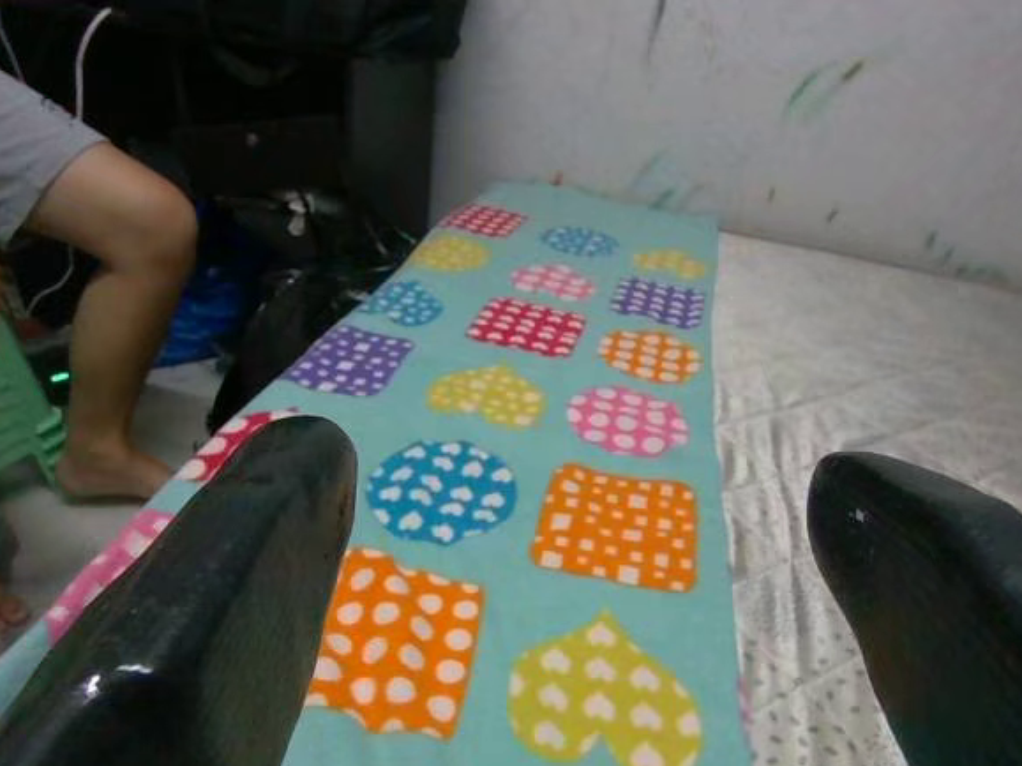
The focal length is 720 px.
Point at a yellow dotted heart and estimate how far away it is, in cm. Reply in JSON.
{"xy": [509, 401], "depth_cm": 76.6}
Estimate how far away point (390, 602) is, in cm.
51.8
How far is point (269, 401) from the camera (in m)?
0.704
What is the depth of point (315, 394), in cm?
72.6
